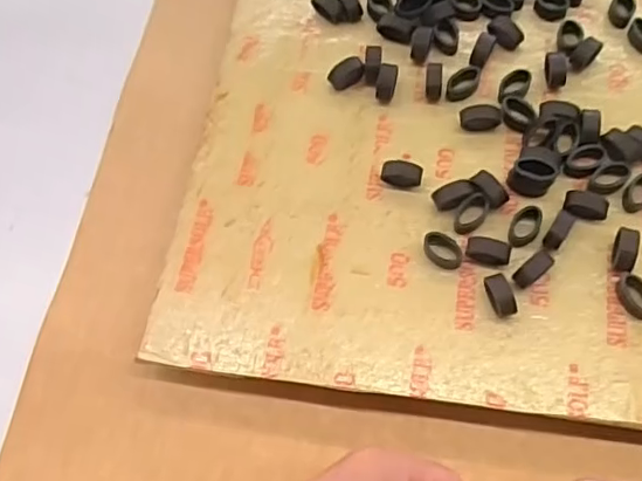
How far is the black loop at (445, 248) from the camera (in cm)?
33.9
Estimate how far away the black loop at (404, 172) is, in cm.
35.7
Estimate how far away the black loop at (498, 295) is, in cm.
32.5
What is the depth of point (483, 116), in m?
0.36
